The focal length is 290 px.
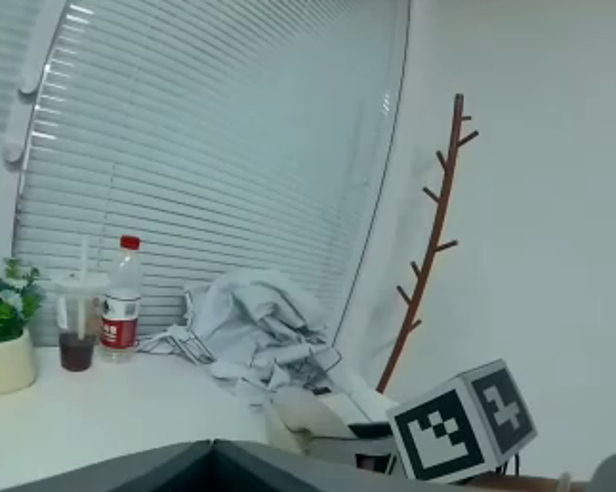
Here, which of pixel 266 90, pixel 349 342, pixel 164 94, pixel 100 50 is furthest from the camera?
pixel 349 342

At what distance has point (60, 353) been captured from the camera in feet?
1.037

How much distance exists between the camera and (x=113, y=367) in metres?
0.378

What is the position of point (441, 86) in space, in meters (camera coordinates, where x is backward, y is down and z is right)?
(-1.291, -0.726, 0.633)

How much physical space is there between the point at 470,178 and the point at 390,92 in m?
0.457

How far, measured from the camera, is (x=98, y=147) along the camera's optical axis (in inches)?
15.85

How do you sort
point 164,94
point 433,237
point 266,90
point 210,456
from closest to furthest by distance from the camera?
1. point 210,456
2. point 164,94
3. point 266,90
4. point 433,237

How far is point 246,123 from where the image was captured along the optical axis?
64.4cm

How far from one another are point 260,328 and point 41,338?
424 millimetres

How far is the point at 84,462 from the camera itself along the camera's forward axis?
0.611 feet

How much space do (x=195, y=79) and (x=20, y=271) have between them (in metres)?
0.486

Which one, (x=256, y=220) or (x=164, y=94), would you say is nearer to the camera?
(x=164, y=94)

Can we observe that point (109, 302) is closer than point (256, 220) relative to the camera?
Yes

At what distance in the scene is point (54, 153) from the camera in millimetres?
346

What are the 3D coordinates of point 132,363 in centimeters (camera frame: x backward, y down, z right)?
(-41.3, 20.6, -30.3)

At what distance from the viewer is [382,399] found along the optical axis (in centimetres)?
60.0

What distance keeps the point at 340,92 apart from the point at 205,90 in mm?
484

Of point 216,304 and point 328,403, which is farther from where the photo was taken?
point 216,304

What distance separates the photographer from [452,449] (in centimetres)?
16.1

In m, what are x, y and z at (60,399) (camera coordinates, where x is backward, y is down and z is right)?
(-0.251, 0.201, -0.321)

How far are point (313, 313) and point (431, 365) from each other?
0.792 metres

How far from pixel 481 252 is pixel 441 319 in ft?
0.997

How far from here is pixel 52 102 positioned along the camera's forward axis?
32.8cm
